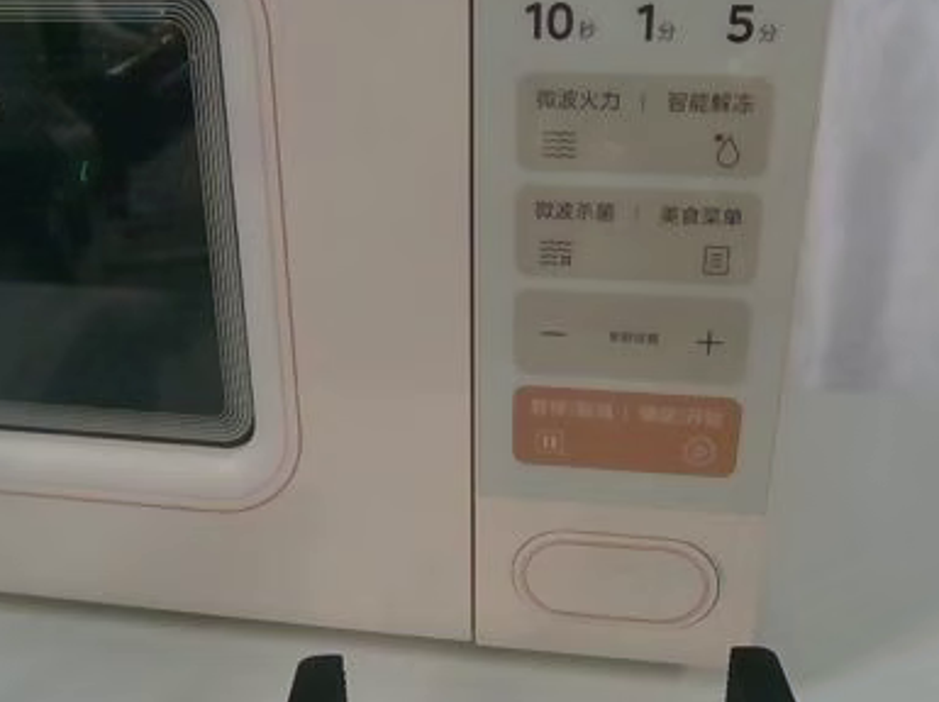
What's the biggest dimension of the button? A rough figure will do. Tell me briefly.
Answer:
My estimate is 6 cm.
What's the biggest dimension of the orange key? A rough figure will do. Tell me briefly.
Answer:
My estimate is 6 cm.
